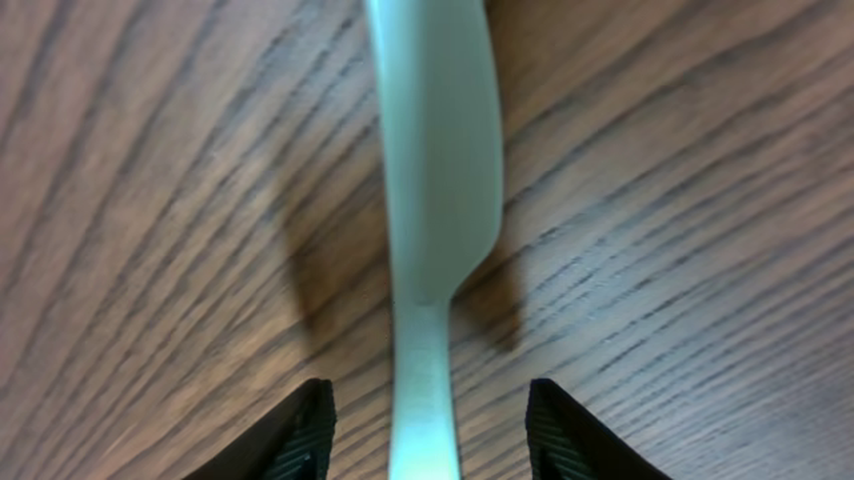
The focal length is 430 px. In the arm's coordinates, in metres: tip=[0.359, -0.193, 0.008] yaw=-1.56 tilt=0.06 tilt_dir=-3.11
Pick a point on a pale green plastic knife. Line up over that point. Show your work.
Pale green plastic knife: pixel (441, 112)
Where the gripper would land: (422, 358)
Offset right in the picture ~ 0.004 m
Offset up in the picture ~ 0.059 m
Picture right, in the arm's axes = (cos(yaw), sin(yaw)) = (cos(-1.56), sin(-1.56)) = (0.011, -1.000)
Picture up, in the arm's axes = (-sin(yaw), cos(yaw)) = (1.000, 0.011)
Move = offset right * picture right + offset up * picture up = 0.004 * (0.011, -1.000) + 0.059 * (1.000, 0.011) = (0.059, -0.003) m
Target = tip + move = (0.359, -0.193) + (0.059, -0.003) = (0.418, -0.196) m
Length of the move = sqrt(0.059**2 + (-0.003)**2) = 0.059 m
Lined up before moving (within 0.02 m)? 0.059 >= 0.02, so no
